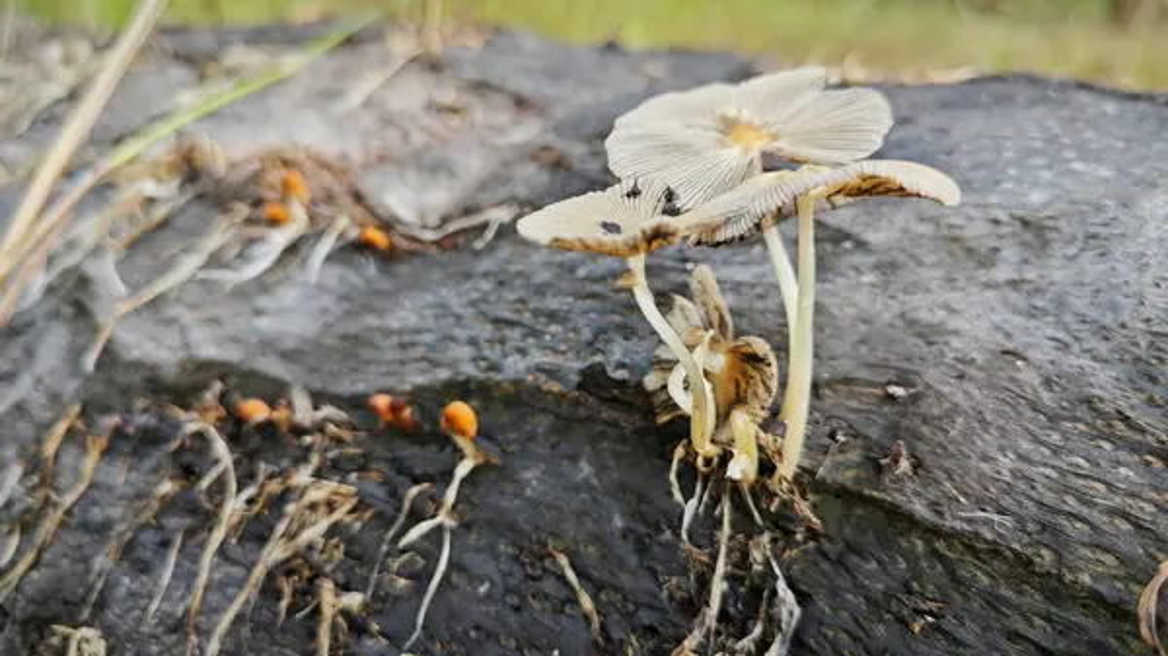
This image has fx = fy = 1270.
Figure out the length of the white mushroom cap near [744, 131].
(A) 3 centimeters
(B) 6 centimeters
A
